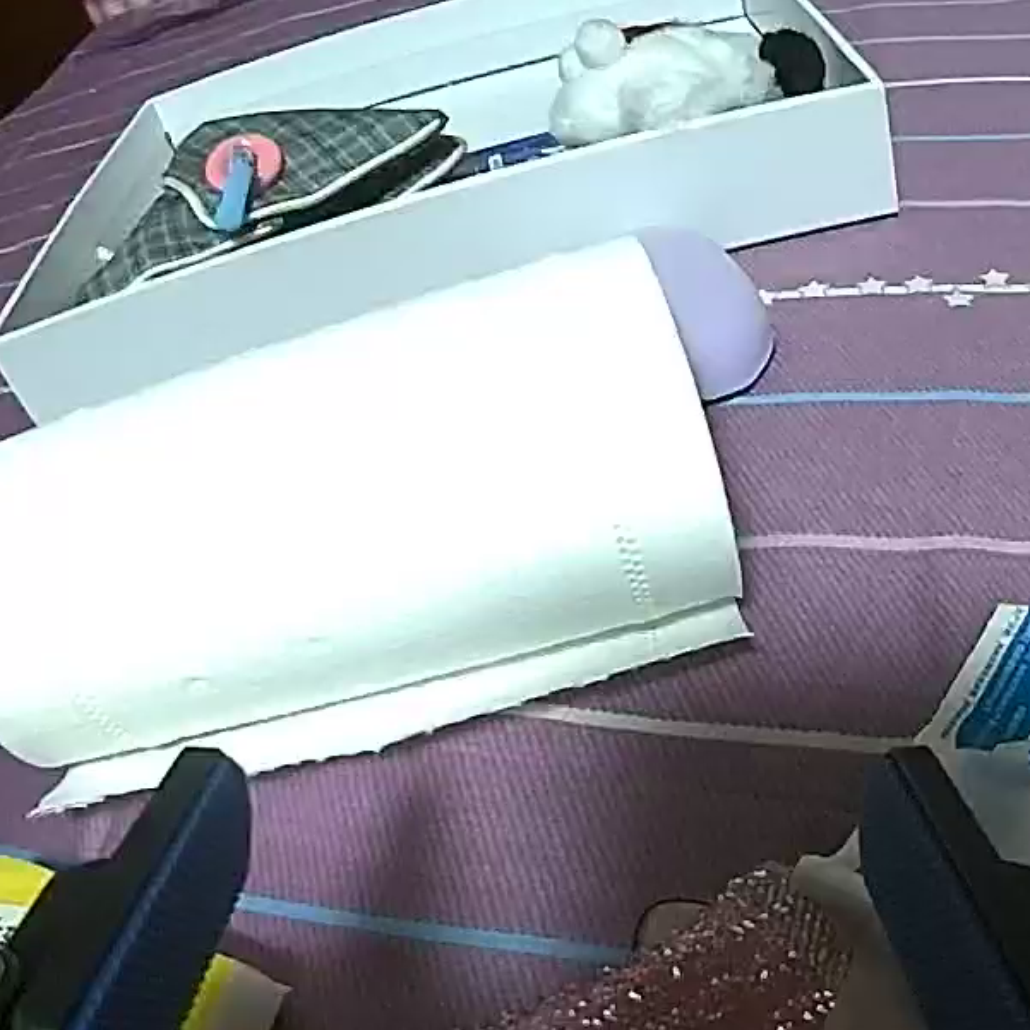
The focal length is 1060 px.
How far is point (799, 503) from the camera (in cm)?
20.7
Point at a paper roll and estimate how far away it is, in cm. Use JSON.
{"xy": [472, 489], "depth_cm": 16.2}
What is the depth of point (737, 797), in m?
0.164
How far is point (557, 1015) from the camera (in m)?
0.130
